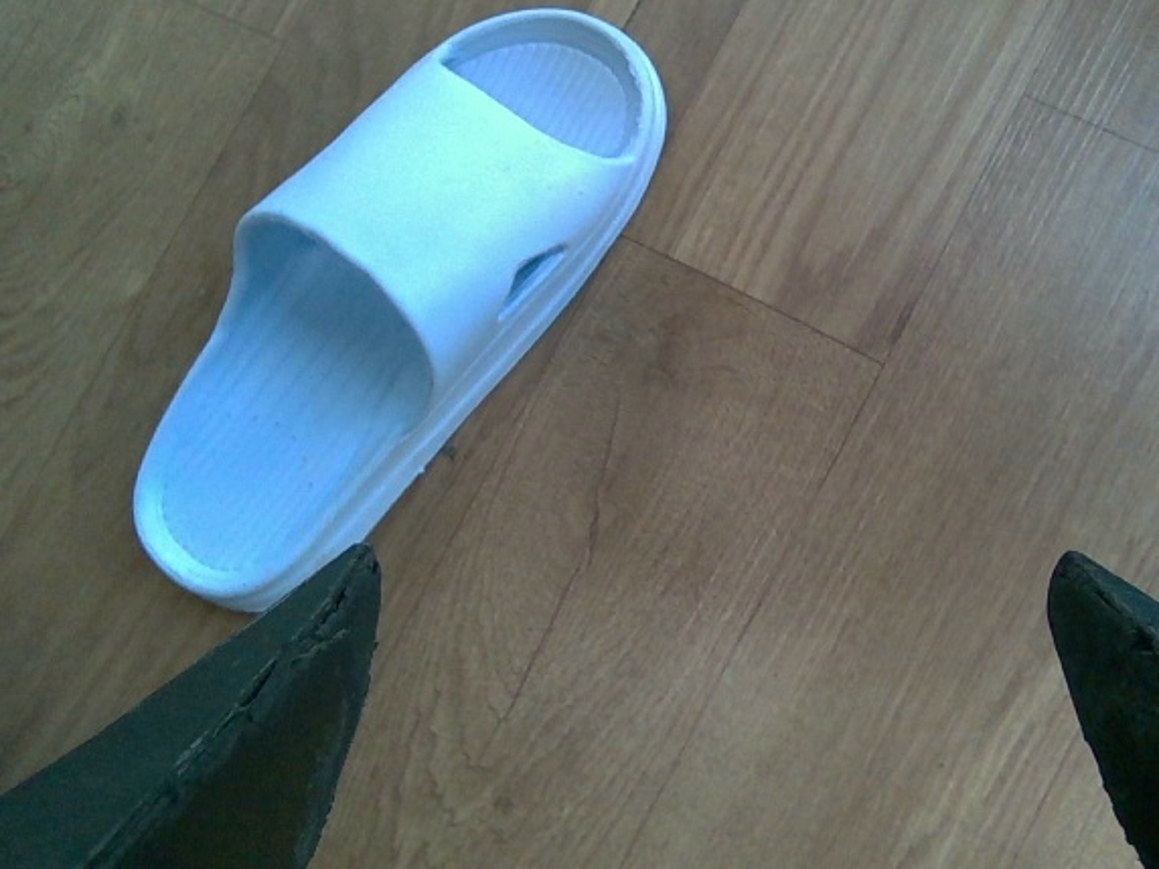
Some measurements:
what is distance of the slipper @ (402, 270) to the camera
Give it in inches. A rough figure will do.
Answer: It's 9 in away.
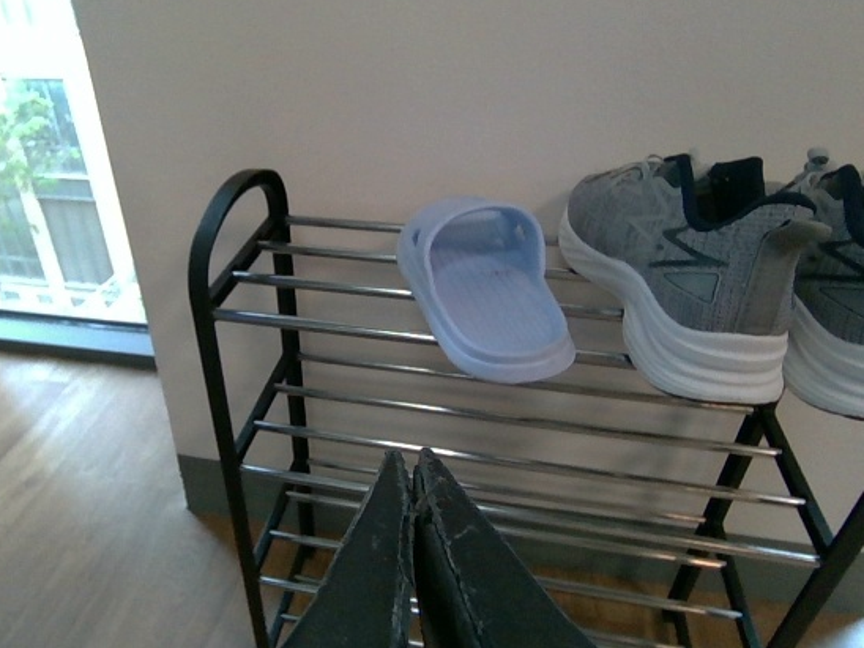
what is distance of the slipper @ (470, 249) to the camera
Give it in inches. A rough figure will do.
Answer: It's 19 in away.
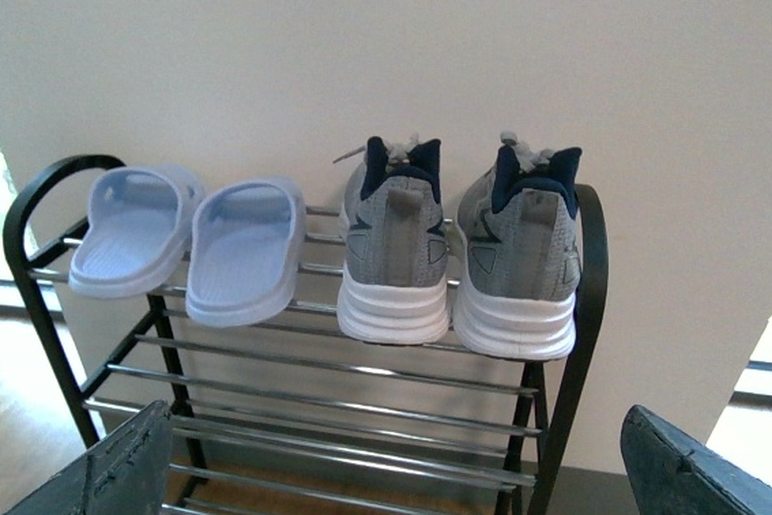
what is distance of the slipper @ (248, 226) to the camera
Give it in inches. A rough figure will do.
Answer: It's 20 in away.
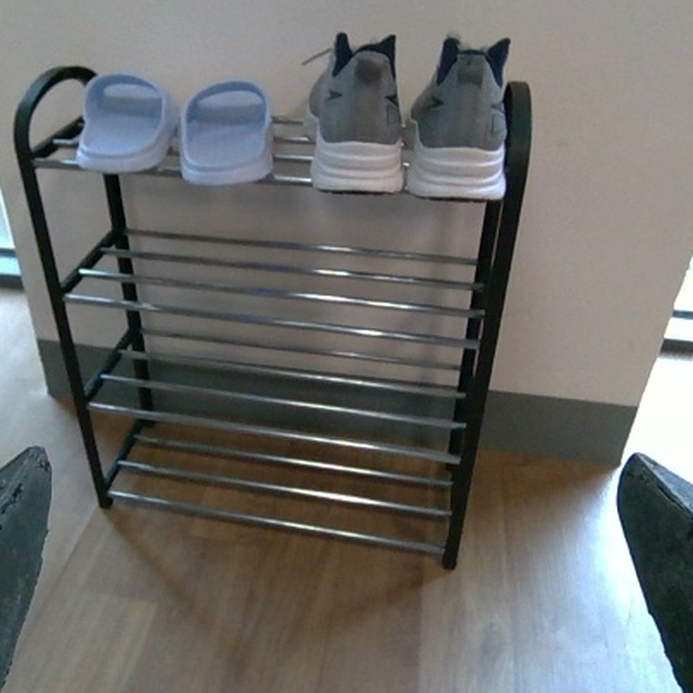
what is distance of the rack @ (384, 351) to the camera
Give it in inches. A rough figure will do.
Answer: It's 39 in away.
